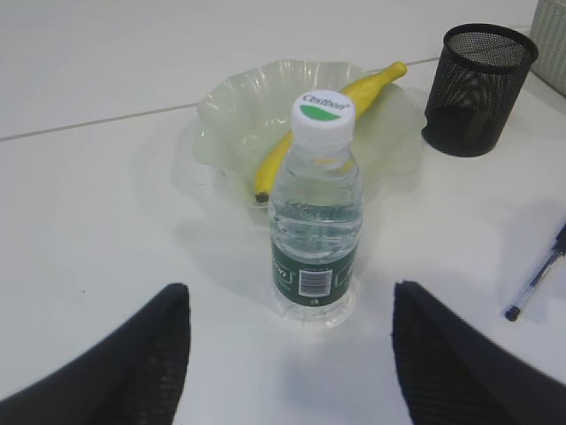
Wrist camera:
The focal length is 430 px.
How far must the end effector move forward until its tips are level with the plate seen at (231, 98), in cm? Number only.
34.6

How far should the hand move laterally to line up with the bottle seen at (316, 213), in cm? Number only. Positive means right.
1.5

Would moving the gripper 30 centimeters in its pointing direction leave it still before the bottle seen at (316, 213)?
No

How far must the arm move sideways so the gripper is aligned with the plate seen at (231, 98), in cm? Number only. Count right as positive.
-5.8

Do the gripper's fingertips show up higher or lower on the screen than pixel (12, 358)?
Higher

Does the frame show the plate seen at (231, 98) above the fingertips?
Yes

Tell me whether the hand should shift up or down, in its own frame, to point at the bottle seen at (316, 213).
down

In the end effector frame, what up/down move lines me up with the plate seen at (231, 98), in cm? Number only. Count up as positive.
0.8

